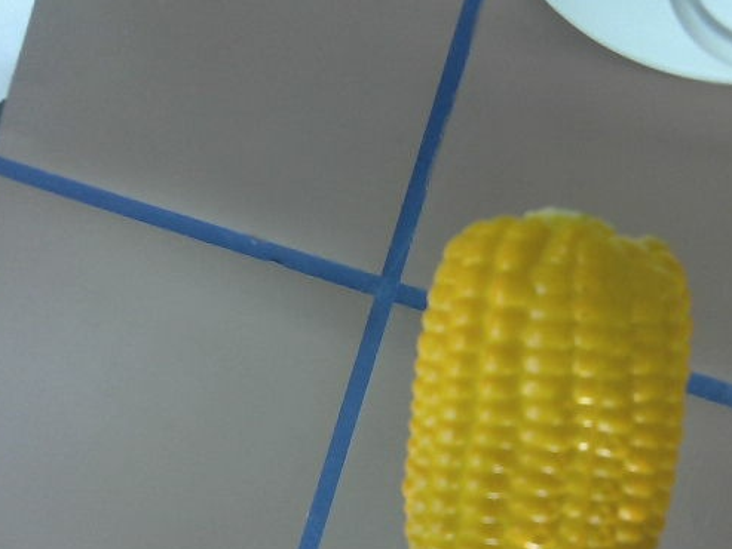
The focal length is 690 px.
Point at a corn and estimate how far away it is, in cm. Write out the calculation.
Position in the image: (553, 373)
Endpoints: (408, 445), (672, 474)
Size in the image = √((672 - 408)² + (474 - 445)²) = 266 px
True size ≈ 4.6 cm
Depth = focal length × true size / size in the image = 690 × 4.6 / 266 = 11.9 cm
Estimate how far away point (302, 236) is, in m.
0.336
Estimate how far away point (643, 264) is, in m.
0.117
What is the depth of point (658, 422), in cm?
11.4
